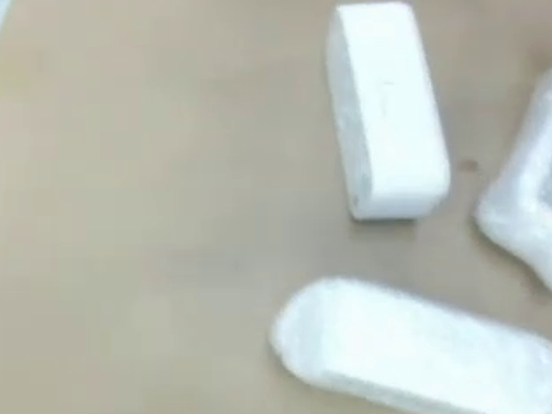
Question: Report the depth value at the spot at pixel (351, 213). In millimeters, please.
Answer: 422 mm.

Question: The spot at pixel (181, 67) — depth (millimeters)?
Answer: 443 mm.

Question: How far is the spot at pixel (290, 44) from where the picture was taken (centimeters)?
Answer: 45.9 cm.

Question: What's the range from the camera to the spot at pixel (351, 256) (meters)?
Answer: 0.412 m.

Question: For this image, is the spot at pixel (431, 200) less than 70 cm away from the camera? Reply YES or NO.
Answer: YES.

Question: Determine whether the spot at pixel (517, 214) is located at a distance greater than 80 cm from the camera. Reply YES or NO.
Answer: NO.

